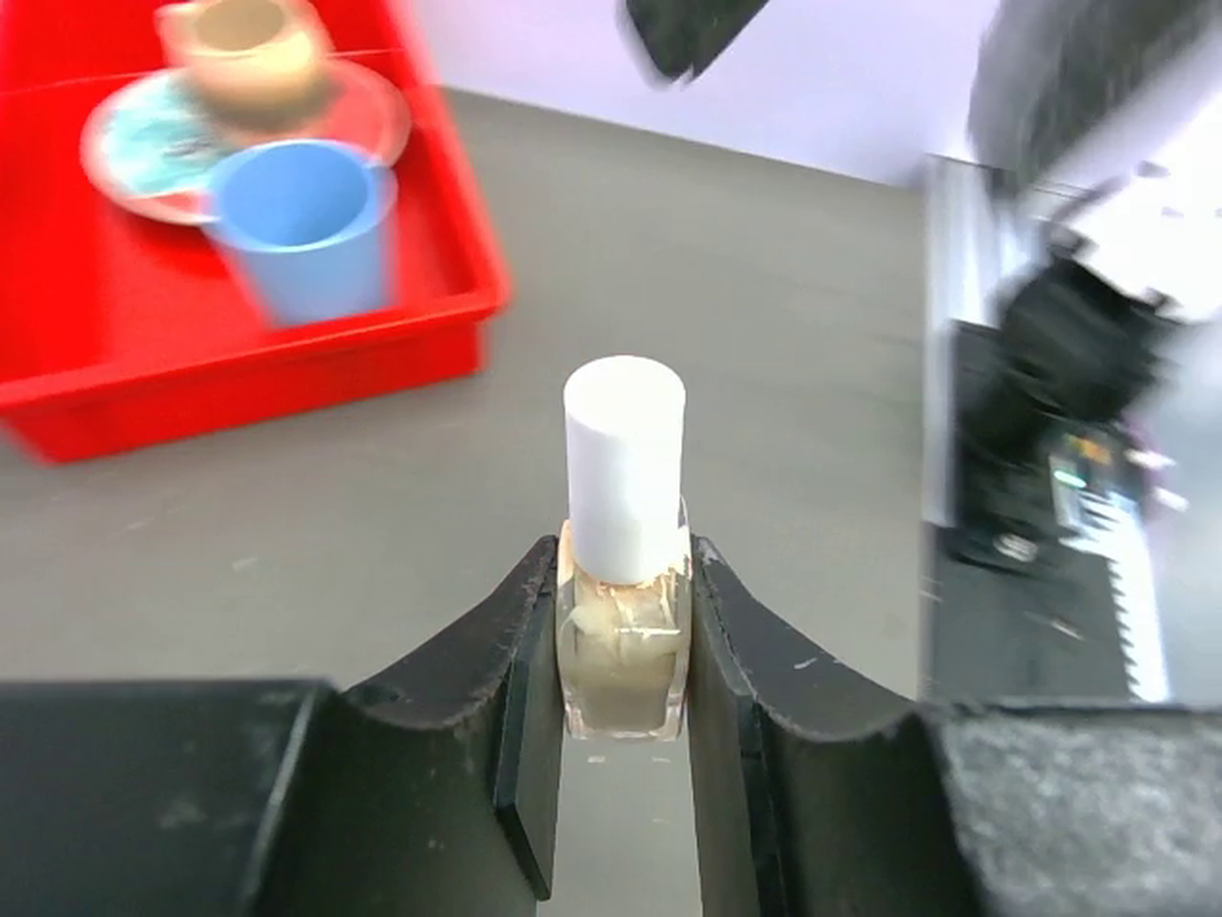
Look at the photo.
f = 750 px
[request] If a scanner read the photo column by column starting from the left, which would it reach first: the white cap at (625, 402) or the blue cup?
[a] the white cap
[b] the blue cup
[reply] b
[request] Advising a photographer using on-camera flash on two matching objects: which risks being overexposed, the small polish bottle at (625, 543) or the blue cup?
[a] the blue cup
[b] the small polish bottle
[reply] b
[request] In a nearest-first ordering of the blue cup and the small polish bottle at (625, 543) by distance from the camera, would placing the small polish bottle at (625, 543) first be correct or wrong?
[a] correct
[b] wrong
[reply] a
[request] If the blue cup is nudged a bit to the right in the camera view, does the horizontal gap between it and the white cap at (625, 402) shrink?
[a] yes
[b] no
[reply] a
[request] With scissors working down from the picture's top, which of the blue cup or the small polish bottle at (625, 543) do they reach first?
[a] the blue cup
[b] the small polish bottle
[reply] a
